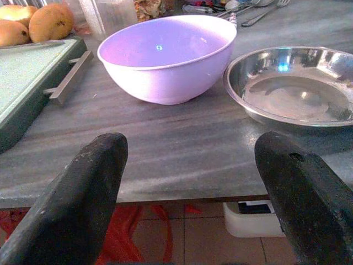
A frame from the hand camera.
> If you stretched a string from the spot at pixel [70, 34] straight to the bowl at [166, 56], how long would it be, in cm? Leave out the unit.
32.0
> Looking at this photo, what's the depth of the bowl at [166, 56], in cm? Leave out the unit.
27.5
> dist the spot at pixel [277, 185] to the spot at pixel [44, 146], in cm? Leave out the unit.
21.6
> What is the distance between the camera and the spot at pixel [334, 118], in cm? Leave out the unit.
19.5
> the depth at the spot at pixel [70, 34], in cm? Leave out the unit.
48.0
